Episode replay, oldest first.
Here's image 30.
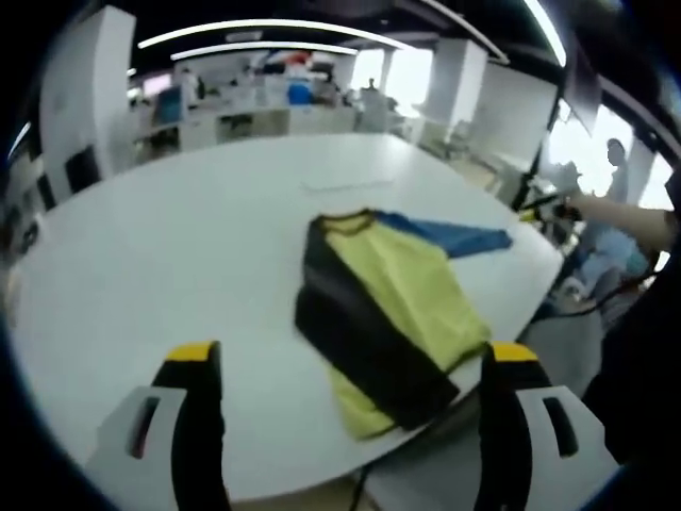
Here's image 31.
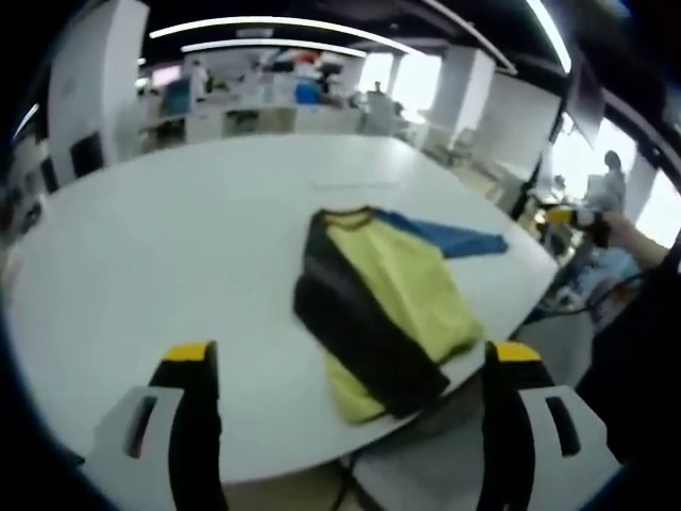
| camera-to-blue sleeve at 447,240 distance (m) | 0.53 |
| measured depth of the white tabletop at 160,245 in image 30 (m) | 0.37 |
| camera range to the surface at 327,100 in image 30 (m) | 2.20 |
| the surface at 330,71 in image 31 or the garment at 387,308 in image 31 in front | garment at 387,308 in image 31 |
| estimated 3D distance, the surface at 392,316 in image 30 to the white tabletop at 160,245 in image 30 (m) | 0.49 |
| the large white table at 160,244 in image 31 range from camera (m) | 0.35 |
